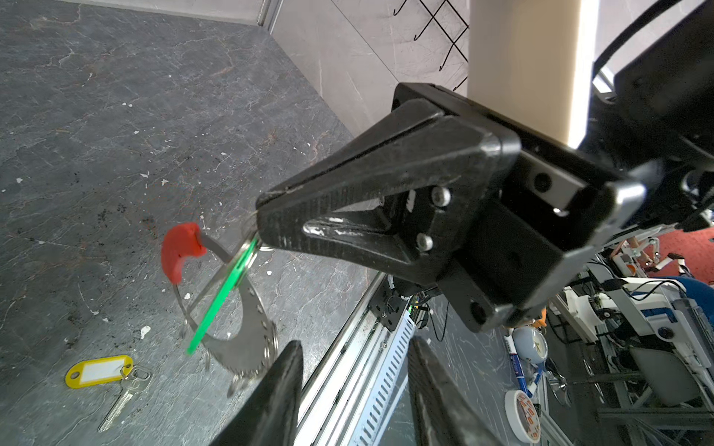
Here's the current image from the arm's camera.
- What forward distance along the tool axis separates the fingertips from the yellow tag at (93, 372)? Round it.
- 10 cm
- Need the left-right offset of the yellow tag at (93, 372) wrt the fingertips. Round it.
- Left: 26 cm
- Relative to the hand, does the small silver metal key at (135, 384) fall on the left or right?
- Left
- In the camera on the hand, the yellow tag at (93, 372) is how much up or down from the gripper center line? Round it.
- Down: 16 cm
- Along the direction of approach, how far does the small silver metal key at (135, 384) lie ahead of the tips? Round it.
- 10 cm
